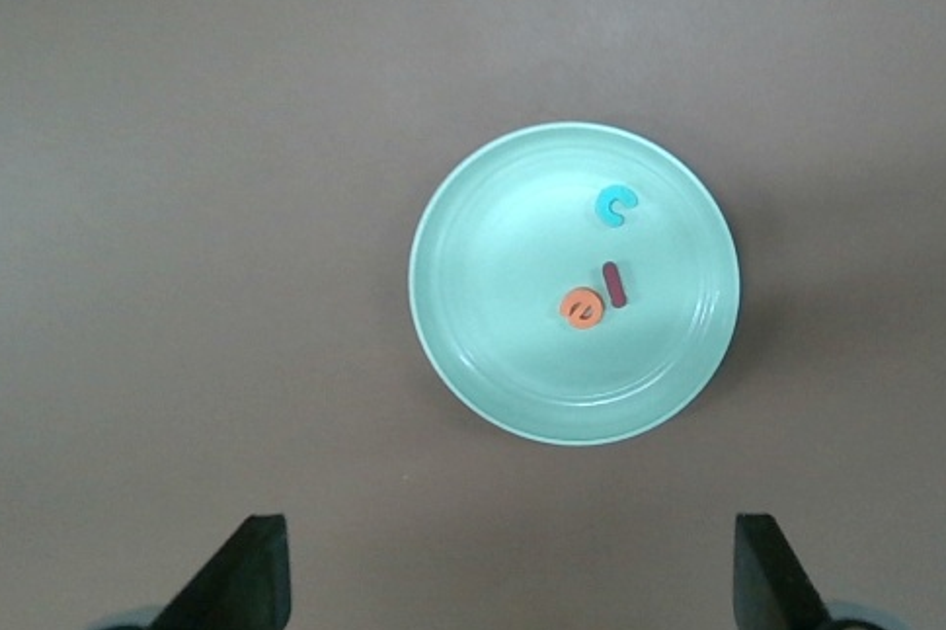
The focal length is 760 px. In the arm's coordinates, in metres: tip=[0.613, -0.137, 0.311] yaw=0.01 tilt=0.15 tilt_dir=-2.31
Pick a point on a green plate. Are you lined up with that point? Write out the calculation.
Green plate: pixel (500, 236)
Spot straight below the gripper: (596, 247)
Gap right in the image ~ -0.059 m
Gap up in the image ~ 0.007 m
Image right, in the arm's axes = (cos(yaw), sin(yaw)) = (cos(0.01), sin(0.01)) = (1.000, 0.010)
Image up, in the arm's axes = (-sin(yaw), cos(yaw)) = (-0.010, 1.000)
Move = gap right * image right + gap up * image up = -0.059 * (1.000, 0.010) + 0.007 * (-0.010, 1.000) = (-0.059, 0.006) m
Goal = tip + move = (0.613, -0.137) + (-0.059, 0.006) = (0.554, -0.131) m
Length of the move = sqrt((-0.059)**2 + 0.006**2) = 0.059 m
Lined up (within 0.02 m)? 0.059 >= 0.02, so no
